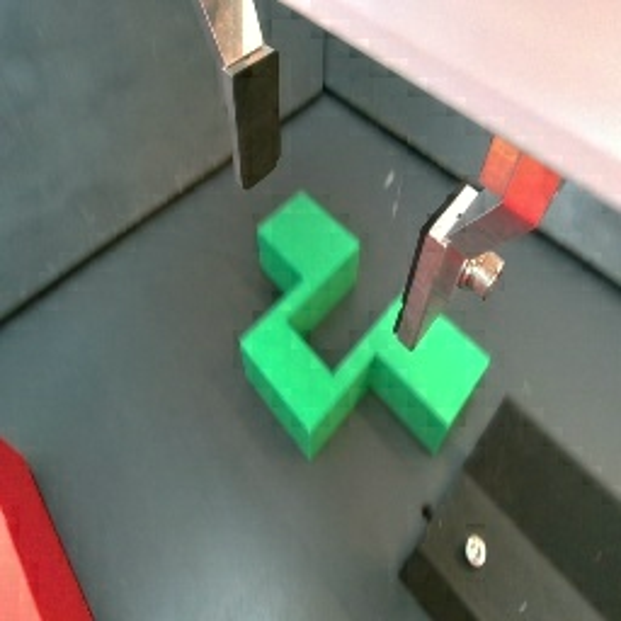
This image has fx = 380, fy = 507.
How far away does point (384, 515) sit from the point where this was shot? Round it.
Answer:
About 21 centimetres
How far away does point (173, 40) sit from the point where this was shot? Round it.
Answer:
About 32 centimetres
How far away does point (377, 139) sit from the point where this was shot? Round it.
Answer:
About 37 centimetres
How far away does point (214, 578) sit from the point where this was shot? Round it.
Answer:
About 20 centimetres
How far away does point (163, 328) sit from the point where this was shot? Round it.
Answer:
About 27 centimetres
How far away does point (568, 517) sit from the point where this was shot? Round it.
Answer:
About 19 centimetres
